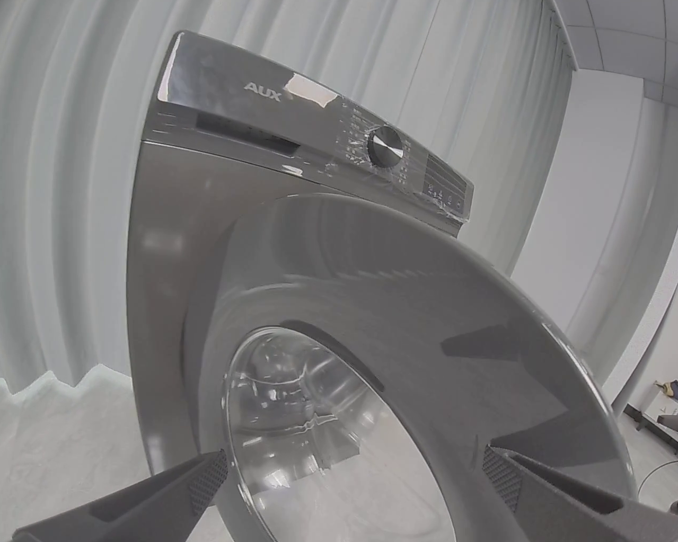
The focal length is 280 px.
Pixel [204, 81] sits 24.1cm from the camera.
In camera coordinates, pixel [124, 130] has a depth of 55.8cm.
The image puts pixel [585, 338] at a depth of 189.8cm.
